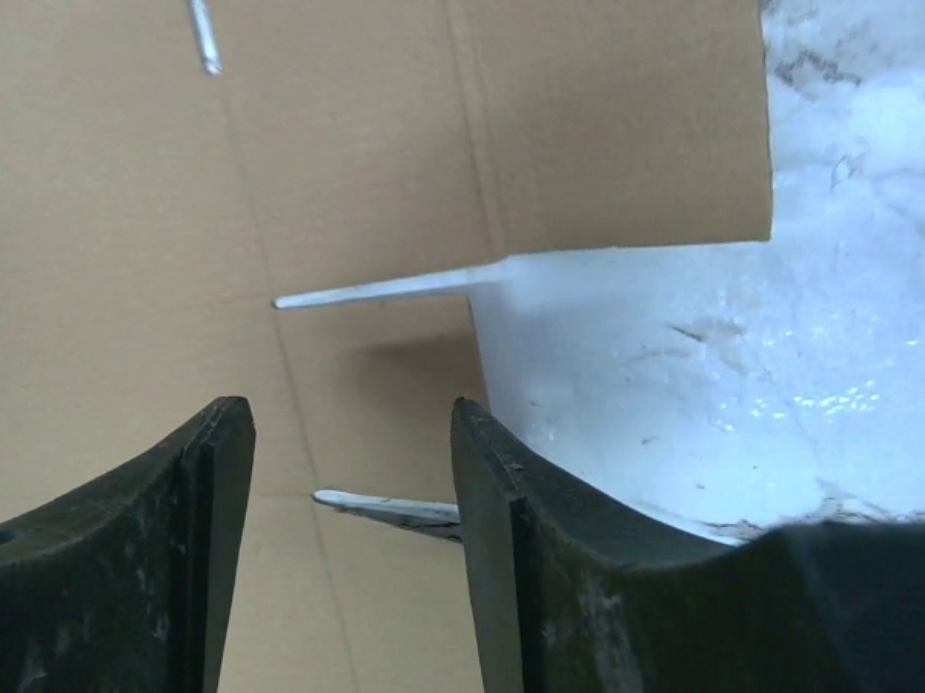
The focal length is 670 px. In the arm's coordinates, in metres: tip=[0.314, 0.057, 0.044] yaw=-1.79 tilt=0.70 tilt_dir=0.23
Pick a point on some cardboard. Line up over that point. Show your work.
Cardboard: pixel (26, 208)
Where the gripper would land: (392, 373)
Offset right in the picture ~ -0.116 m
Offset up in the picture ~ 0.042 m
Picture right, in the arm's axes = (cos(yaw), sin(yaw)) = (cos(-1.79), sin(-1.79)) = (-0.217, -0.976)
Picture up, in the arm's axes = (-sin(yaw), cos(yaw)) = (0.976, -0.217)
Move = offset right * picture right + offset up * picture up = -0.116 * (-0.217, -0.976) + 0.042 * (0.976, -0.217) = (0.066, 0.104) m
Goal = tip + move = (0.314, 0.057) + (0.066, 0.104) = (0.380, 0.161) m
Distance to move = sqrt(0.066**2 + 0.104**2) = 0.123 m
Lined up before the move (within 0.02 m)? 0.123 >= 0.02, so no
